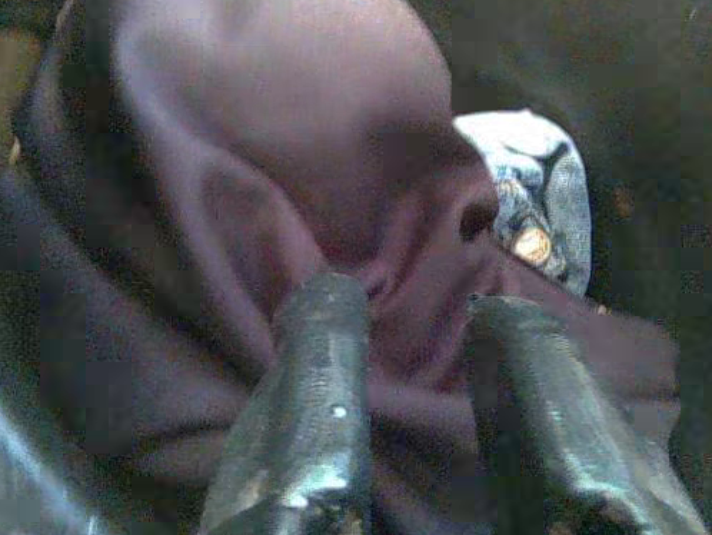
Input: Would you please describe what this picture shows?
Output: Two dark, shiny gripper fingers reach toward crumpled purplish fabric, with a piece of blue denim bearing a metal button behind it.
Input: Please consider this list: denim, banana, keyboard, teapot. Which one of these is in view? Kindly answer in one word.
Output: Denim
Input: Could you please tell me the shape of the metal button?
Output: Round
Input: Quick check: how far is the spot at <625, 425> from the dark garment at <275, 119>? A rough figure will do. Reply in plain English.
Output: The spot at <625, 425> and the dark garment at <275, 119> are 4 in apart.
Input: closer to camera: the dark garment at <275, 119> or the spot at <625, 425>? Reply in plain English.
Output: Comparing the dark garment at <275, 119> and the spot at <625, 425>, the smaller distance from the camera belongs to the spot at <625, 425>.
